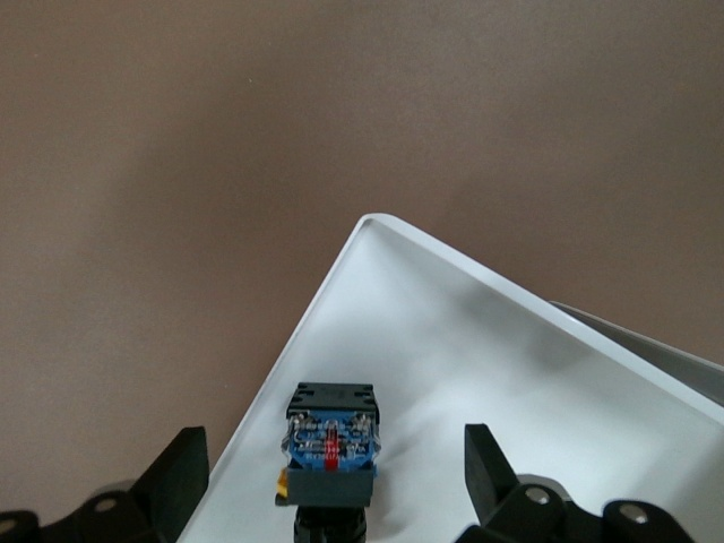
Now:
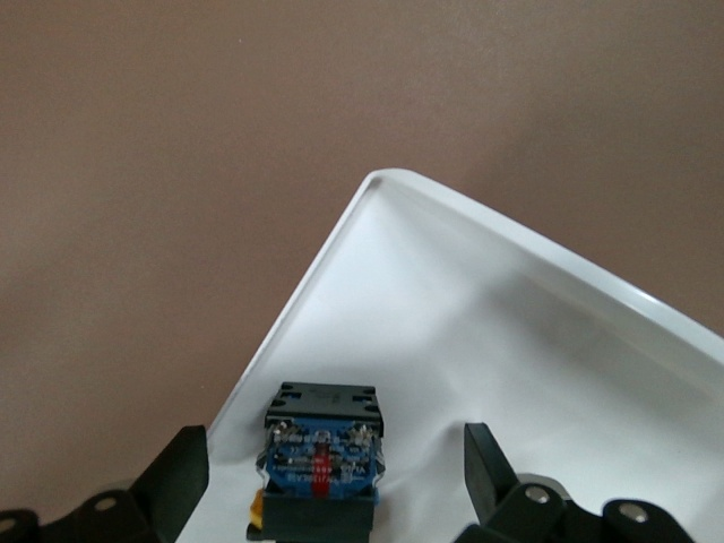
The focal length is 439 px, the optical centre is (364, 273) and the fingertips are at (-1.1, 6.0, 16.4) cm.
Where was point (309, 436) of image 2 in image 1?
[321, 424]
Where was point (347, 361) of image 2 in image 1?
[350, 362]
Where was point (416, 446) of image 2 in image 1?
[407, 428]
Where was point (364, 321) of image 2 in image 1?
[362, 331]
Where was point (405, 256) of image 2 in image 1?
[391, 280]
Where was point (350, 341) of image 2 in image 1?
[351, 346]
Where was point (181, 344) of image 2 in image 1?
[207, 348]
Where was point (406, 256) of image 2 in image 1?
[392, 280]
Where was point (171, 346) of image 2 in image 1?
[198, 350]
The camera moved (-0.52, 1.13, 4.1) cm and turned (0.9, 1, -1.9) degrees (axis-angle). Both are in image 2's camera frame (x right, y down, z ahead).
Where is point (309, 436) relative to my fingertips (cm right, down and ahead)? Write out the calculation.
Same point in image 1: (321, 424)
Lens distortion: small, but the shift is too small to rely on once the turn is undone
Depth by eye ≈ 12.9 cm
Right of the camera = (x - centre x) * depth / focal length = (309 - 364) * 12.9 / 439 = -1.6 cm
Down from the camera = (y - centre y) * depth / focal length = (436 - 273) * 12.9 / 439 = 4.8 cm
Offset = (right, down, depth) - fingertips = (-1.6, 4.8, 12.9) - (-1.1, 6.0, 16.4) = (-0.5, -1.2, -3.5) cm
Between the fingers? maybe
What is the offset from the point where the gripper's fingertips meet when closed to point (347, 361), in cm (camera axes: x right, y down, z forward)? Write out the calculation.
Same point in image 1: (350, 362)
Lens distortion: small
Corrected for the turn = (350, 362) rotated by (-0.9, -1, 1.9) degrees = (339, 369)
Disparity in x = 339 - 347 = -8 px, too small to triangulate
Depth by eye ≈ 15.4 cm
Right of the camera = (x - centre x) * depth / focal length = (347 - 364) * 15.4 / 439 = -0.6 cm
Down from the camera = (y - centre y) * depth / focal length = (361 - 273) * 15.4 / 439 = 3.1 cm
Offset = (right, down, depth) - fingertips = (-0.6, 3.1, 15.4) - (-1.1, 6.0, 16.4) = (0.5, -2.9, -1.0) cm
Between the fingers? no
